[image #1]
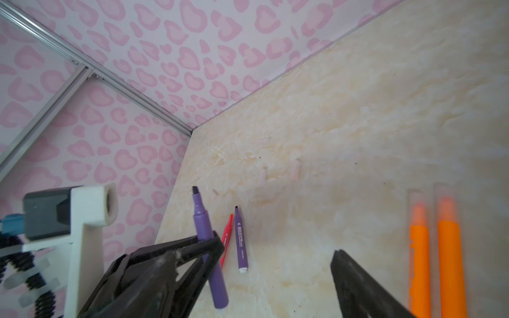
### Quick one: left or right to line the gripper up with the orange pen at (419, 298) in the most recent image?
right

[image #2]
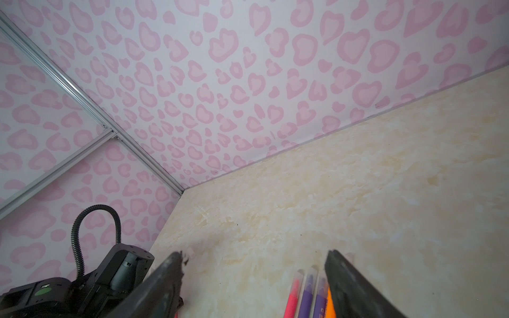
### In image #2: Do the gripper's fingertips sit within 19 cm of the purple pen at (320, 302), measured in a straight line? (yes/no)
no

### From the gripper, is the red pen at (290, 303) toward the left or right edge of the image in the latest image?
right

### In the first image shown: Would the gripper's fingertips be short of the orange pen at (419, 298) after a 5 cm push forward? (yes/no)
no

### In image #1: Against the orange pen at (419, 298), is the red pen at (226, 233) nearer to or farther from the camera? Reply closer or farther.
farther

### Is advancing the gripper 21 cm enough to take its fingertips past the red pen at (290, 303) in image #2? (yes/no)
yes

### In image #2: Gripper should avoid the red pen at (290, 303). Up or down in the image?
up

